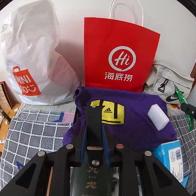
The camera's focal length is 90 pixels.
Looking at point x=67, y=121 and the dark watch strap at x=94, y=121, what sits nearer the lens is the dark watch strap at x=94, y=121.
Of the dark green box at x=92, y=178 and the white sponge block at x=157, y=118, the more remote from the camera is the white sponge block.
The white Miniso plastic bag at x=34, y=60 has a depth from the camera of 161 mm.
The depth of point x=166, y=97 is 341 mm.
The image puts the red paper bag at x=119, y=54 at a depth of 248 mm.
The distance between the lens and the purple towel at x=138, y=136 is 248 mm.
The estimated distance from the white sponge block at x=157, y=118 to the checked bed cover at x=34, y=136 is 403 mm.
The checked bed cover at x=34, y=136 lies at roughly 218 mm from the camera.
